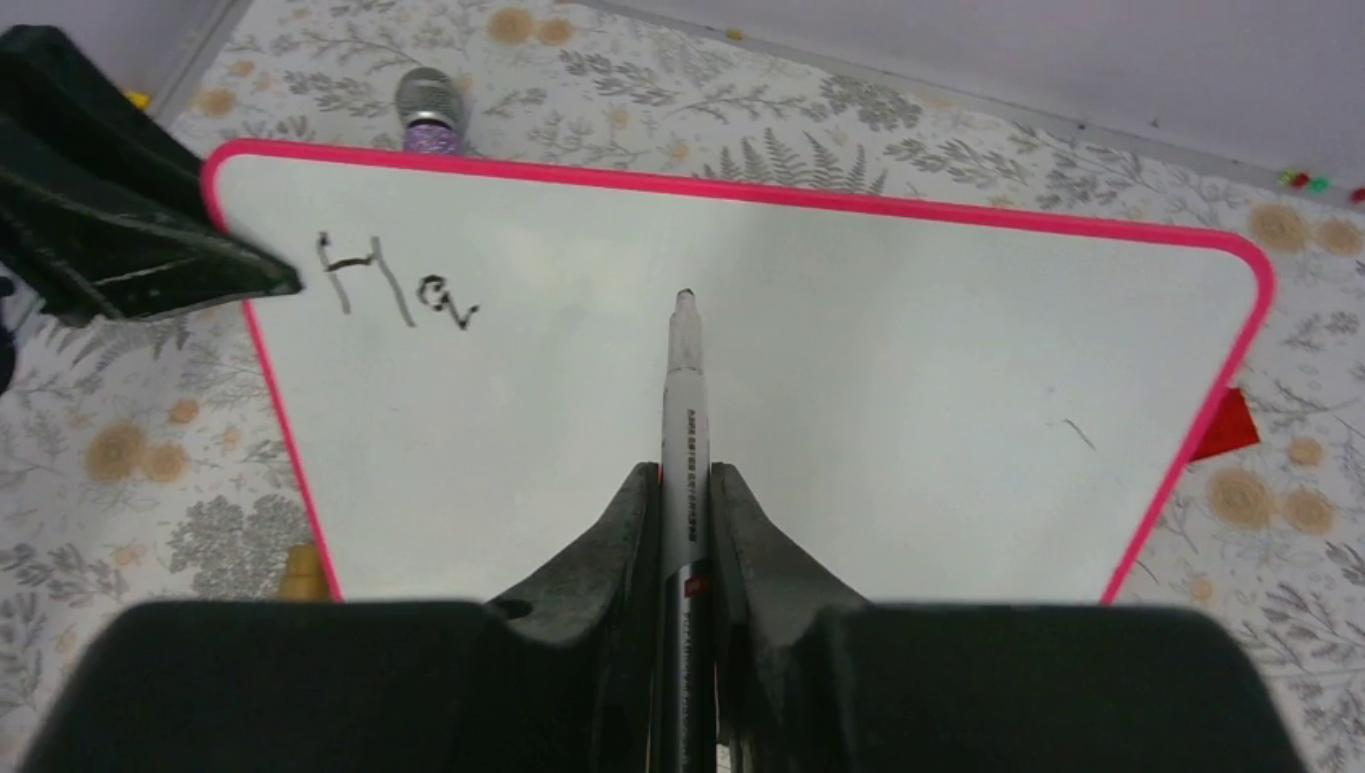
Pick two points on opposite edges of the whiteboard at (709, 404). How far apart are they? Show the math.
Actual span ≈ 41.5 cm
Edges: (268, 366), (1193, 447)
Apparent span = √((1193 - 268)² + (447 - 366)²) = 929 px
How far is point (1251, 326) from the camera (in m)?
0.249
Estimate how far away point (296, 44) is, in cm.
59.8
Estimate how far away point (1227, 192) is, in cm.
50.2
